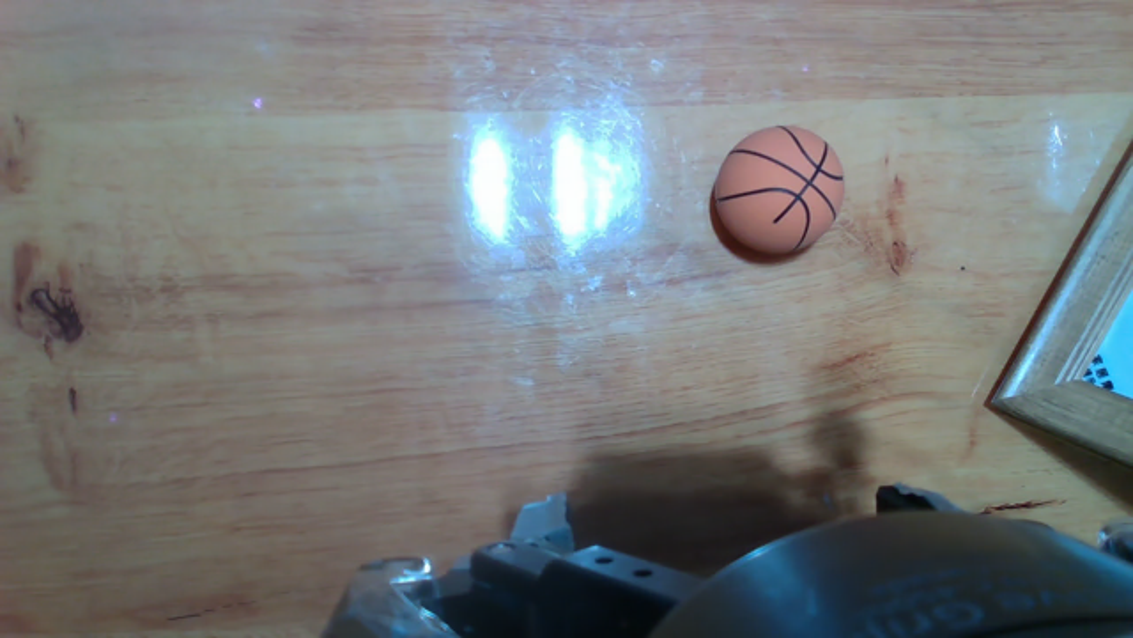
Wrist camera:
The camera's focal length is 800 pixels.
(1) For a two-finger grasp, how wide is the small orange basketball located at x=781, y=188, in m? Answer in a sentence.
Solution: In reality, the small orange basketball located at x=781, y=188 is 0.058 m wide.
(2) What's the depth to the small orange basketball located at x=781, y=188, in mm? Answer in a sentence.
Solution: The small orange basketball located at x=781, y=188 has a depth from the camera of 365 mm.
